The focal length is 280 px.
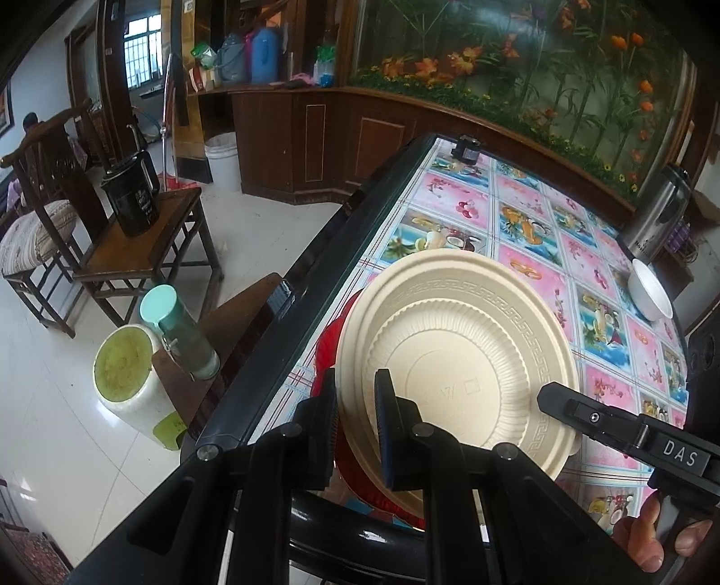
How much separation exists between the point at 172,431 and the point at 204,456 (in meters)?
0.80

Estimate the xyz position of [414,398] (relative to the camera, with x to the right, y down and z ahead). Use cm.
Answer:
(3.3, 5.3, 14.9)

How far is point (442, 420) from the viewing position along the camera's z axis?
0.15 meters

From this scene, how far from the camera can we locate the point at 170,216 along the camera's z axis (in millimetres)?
717

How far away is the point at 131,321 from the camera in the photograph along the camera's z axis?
0.89m

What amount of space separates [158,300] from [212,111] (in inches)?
71.67

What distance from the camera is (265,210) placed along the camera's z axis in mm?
1519

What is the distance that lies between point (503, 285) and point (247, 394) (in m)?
0.20

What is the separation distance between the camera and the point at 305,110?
1.13m

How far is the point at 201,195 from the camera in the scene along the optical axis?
63.08 inches

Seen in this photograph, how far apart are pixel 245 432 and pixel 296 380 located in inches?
2.32

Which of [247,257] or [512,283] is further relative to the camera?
[247,257]

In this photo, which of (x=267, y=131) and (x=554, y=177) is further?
(x=267, y=131)

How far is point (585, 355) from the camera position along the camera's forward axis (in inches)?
9.98

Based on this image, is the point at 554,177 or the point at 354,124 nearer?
the point at 554,177

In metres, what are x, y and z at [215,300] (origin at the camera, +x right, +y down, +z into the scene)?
(-0.620, -0.017, 1.108)

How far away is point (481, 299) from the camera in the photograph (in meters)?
0.16

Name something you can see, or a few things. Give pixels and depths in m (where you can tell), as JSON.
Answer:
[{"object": "bottle", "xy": [180, 333], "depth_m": 0.332}, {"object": "white bowl", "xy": [648, 293]}, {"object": "steel thermos", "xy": [657, 216]}, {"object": "bucket", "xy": [131, 383], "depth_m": 0.500}]
